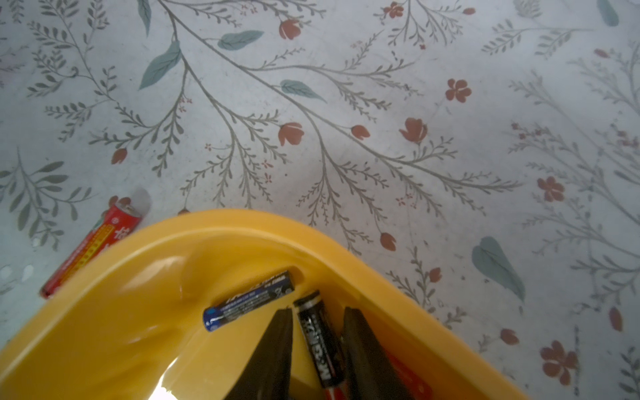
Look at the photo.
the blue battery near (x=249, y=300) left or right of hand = Left.
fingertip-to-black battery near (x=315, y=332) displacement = 0.002 meters to the left, 0.009 meters down, 0.002 meters forward.
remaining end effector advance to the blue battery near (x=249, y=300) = 0.012 meters.
